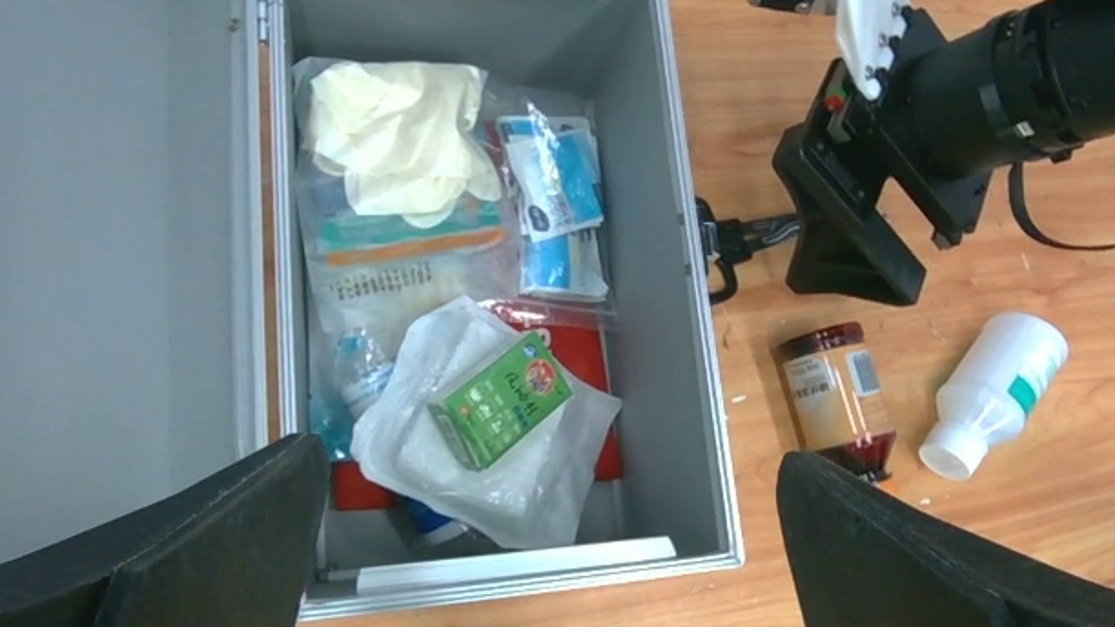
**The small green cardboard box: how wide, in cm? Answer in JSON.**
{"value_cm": 3.4}

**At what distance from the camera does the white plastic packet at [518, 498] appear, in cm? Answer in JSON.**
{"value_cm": 33.3}

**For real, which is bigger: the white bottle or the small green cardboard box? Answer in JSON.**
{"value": "white bottle"}

